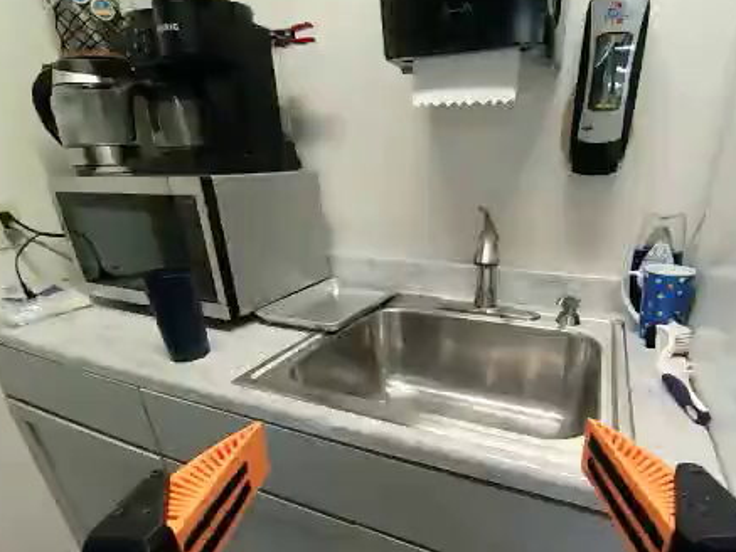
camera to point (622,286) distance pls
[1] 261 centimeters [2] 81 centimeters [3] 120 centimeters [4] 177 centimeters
2
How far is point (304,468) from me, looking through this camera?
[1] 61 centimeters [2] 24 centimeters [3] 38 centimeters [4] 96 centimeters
1
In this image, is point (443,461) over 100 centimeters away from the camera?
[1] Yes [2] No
2
